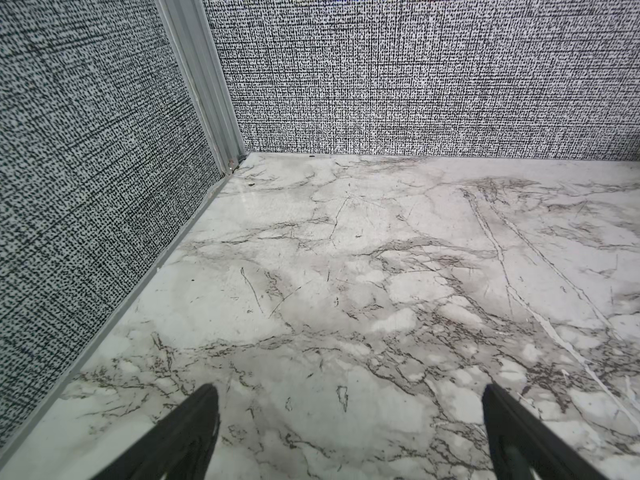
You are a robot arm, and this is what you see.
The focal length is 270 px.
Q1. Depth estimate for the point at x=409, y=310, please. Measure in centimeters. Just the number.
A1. 22.5

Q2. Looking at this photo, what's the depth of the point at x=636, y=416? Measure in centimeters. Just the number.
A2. 15.1

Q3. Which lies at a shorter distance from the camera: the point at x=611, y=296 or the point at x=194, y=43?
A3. point at x=611, y=296

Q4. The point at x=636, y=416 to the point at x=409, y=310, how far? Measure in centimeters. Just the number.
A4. 15.3

